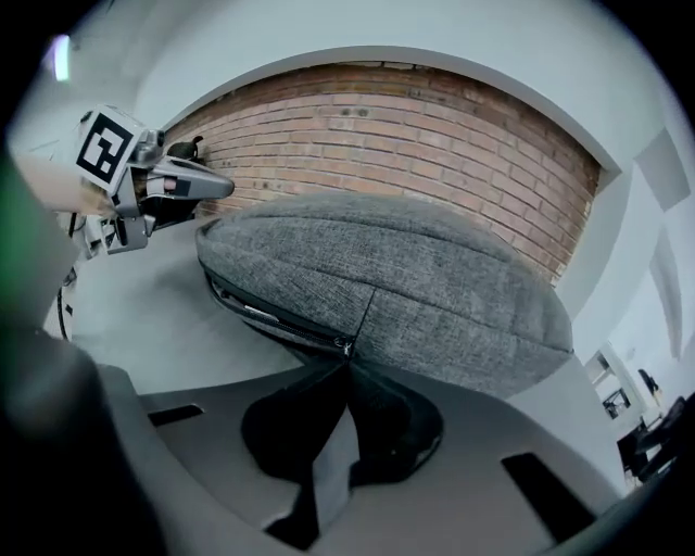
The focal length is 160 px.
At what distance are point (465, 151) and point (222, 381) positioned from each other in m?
0.814

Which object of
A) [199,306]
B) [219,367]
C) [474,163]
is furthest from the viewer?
[474,163]

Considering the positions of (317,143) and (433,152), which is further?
(317,143)

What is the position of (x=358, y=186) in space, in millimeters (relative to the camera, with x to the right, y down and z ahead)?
(41, -377, 604)

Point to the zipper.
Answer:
[262,315]

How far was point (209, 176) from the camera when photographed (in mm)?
138

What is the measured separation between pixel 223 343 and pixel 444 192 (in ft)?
2.353

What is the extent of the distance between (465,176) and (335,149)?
1.673ft

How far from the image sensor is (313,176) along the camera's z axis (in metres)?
0.641

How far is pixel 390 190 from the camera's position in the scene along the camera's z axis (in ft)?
1.879

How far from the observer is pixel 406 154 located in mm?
493

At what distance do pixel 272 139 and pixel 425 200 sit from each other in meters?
0.766

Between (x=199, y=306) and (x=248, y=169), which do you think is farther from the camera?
(x=248, y=169)

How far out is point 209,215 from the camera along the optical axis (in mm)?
985

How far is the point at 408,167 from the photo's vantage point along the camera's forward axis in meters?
0.513

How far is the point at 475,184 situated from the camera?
45.2 cm

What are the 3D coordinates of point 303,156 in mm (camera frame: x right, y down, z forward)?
(-200, -545, 612)

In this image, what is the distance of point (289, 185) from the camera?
69.2 cm
